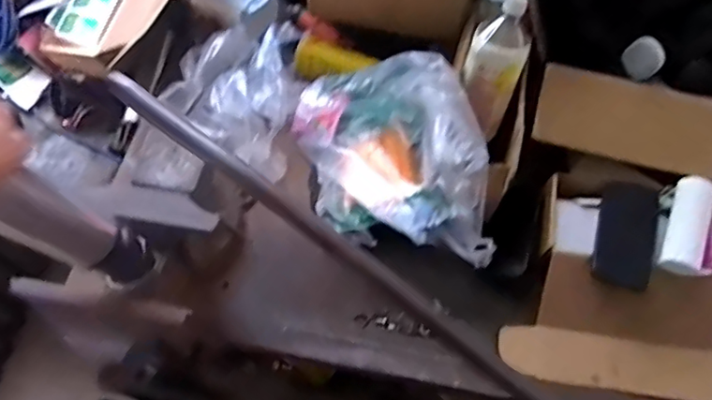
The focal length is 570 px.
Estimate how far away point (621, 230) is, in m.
0.792
